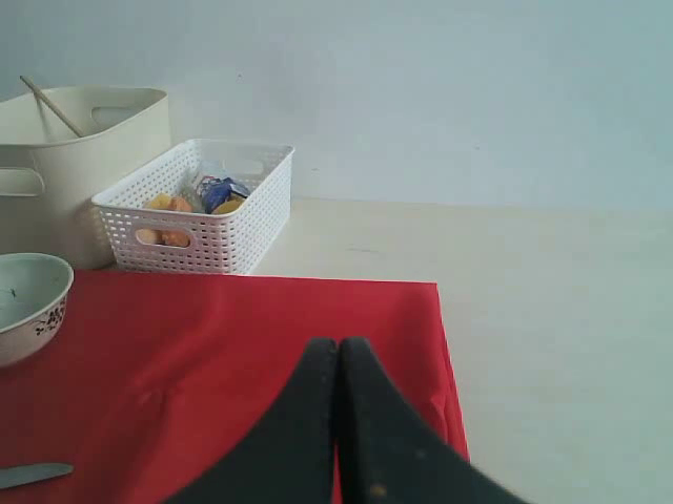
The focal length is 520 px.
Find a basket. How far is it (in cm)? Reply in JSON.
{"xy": [227, 244], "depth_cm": 47.9}
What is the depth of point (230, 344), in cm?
42.3
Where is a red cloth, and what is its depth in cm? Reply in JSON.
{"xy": [162, 366], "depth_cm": 40.1}
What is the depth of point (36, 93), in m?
0.658
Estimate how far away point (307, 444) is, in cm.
7.4
